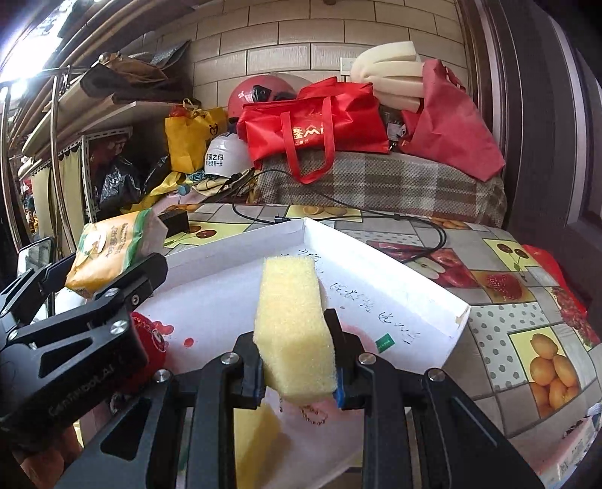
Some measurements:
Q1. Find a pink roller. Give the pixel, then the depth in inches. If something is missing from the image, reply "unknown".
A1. unknown

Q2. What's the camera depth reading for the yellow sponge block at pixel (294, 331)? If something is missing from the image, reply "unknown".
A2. I'd estimate 3.2 inches.

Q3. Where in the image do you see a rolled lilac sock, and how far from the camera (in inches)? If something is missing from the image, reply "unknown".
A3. unknown

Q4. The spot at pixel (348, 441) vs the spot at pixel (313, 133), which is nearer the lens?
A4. The spot at pixel (348, 441) is the nearer one.

